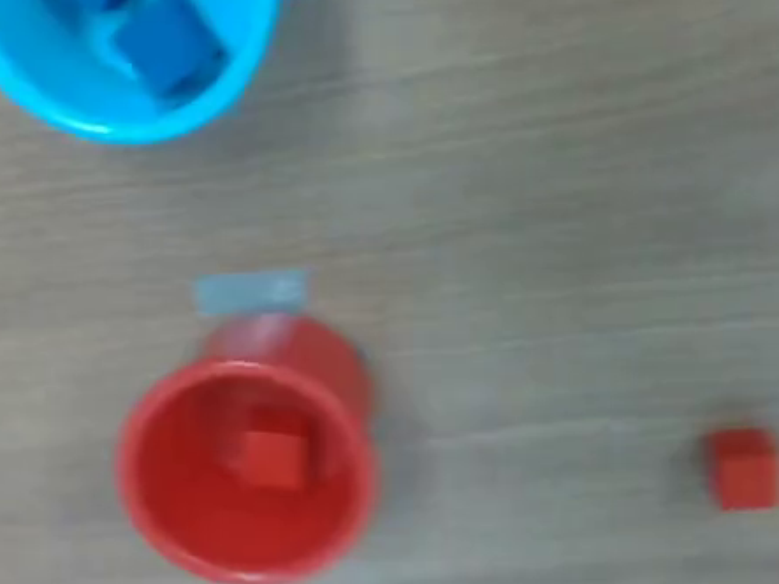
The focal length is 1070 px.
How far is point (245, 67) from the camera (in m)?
0.336
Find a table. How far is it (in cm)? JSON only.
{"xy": [582, 261], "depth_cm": 43.4}
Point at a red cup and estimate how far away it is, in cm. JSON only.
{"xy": [268, 456], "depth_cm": 44.3}
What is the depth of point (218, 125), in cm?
41.7
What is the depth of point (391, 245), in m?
0.433
